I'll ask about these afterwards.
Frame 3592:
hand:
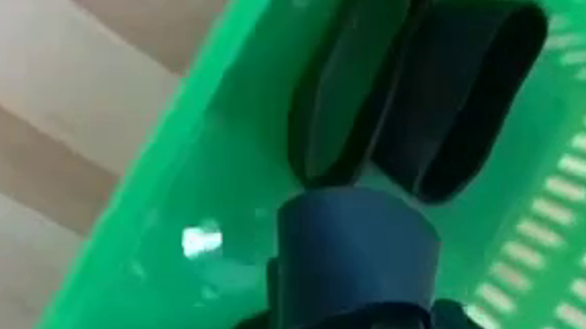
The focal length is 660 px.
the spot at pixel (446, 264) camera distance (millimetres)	181
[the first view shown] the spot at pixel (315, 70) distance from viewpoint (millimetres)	157
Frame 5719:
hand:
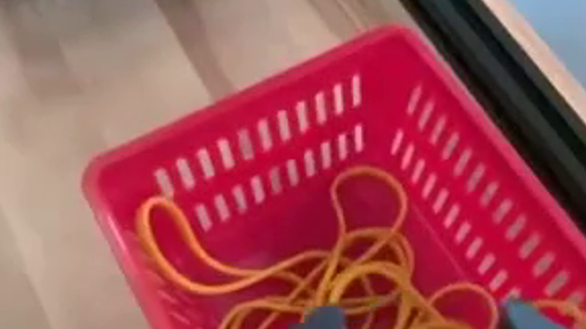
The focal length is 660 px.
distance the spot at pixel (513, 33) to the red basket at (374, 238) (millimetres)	105
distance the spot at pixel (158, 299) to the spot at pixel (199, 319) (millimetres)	41
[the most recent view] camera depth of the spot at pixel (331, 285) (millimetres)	219
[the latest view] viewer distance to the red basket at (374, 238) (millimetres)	234
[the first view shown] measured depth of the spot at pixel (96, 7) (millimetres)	153
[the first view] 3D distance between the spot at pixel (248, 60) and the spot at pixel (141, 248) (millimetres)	51
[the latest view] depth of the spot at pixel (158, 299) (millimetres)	178
